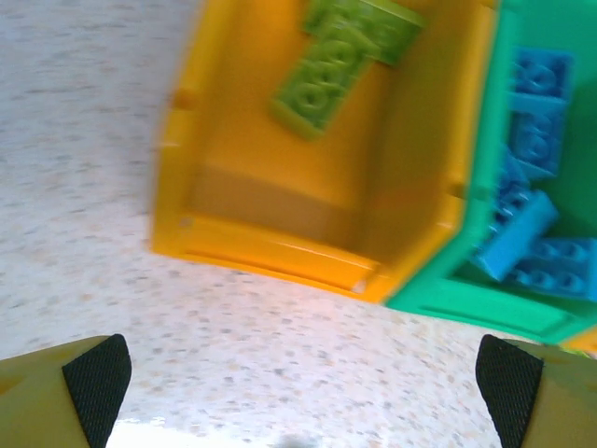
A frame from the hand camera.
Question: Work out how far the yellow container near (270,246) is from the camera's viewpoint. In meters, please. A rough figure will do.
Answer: 0.17

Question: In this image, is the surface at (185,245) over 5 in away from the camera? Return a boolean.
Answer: true

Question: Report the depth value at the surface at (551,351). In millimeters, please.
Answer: 80

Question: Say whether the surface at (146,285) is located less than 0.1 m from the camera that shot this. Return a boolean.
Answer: false

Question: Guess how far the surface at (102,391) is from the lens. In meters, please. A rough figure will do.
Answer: 0.08

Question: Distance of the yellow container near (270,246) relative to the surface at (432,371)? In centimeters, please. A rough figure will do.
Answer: 14

